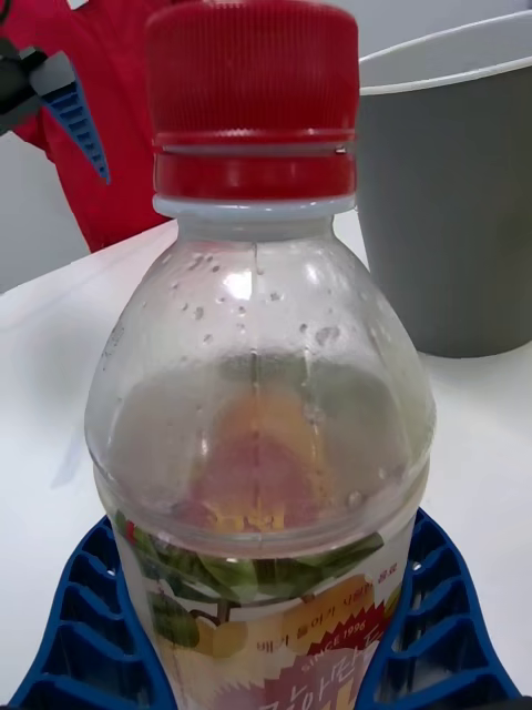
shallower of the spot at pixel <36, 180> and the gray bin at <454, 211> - The gray bin at <454, 211>.
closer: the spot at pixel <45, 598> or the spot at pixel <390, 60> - The spot at pixel <45, 598>.
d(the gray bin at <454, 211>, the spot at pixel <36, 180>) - 1015 mm.
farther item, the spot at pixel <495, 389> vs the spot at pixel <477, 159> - The spot at pixel <495, 389>.
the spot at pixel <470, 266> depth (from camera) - 322 mm.
